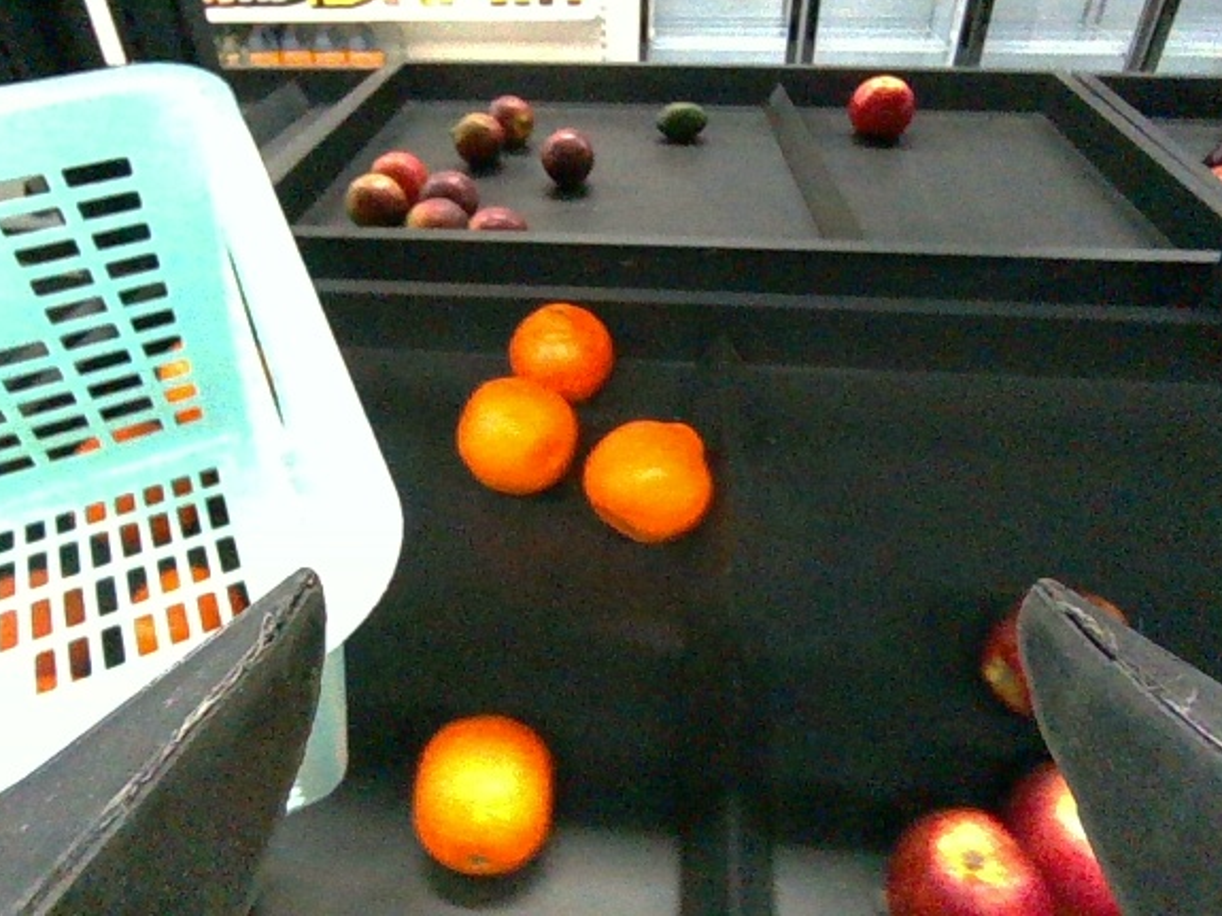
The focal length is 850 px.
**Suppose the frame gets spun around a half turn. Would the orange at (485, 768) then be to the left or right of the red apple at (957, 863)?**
right

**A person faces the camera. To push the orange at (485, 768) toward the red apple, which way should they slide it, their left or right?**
left

